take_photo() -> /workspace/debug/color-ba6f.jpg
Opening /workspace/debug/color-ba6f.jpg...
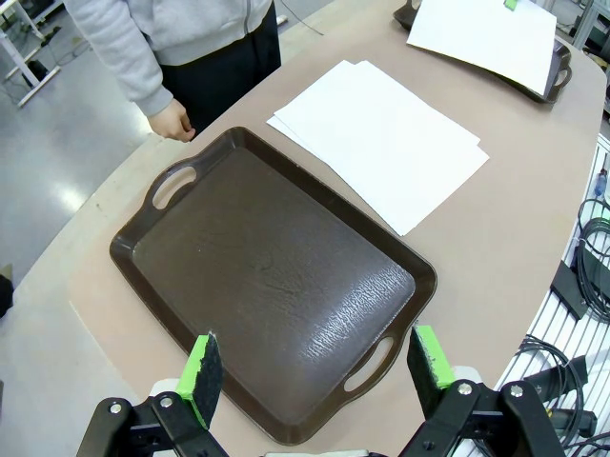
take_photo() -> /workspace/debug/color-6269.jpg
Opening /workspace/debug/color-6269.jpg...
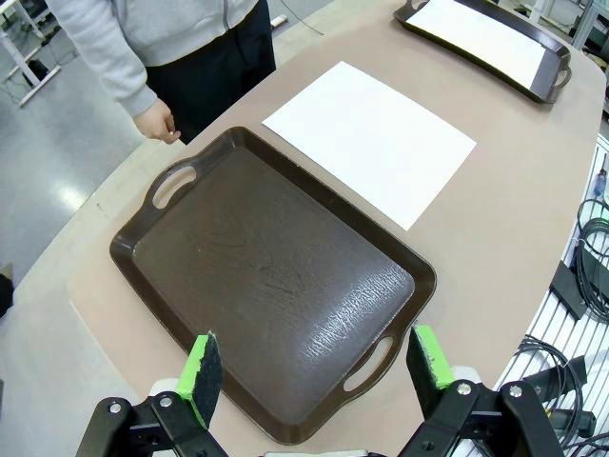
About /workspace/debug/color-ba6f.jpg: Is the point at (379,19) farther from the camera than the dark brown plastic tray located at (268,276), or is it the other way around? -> The point at (379,19).
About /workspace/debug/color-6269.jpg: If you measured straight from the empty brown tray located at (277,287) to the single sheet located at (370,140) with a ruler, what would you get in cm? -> 27.4 centimetres.
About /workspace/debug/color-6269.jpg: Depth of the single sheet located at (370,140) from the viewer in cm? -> 53.1 centimetres.
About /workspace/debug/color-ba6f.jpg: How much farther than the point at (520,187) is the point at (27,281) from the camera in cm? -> 100.3 centimetres.
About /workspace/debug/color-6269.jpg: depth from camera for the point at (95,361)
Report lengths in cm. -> 129.6 centimetres.
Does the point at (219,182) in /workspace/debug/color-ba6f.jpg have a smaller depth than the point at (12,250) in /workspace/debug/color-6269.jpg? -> Yes.
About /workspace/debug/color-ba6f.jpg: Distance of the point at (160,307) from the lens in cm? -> 44.1 centimetres.
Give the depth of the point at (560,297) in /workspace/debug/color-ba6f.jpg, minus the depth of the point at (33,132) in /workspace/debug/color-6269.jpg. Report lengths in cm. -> -142.3 centimetres.
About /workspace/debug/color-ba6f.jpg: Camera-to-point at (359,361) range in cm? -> 40.6 centimetres.
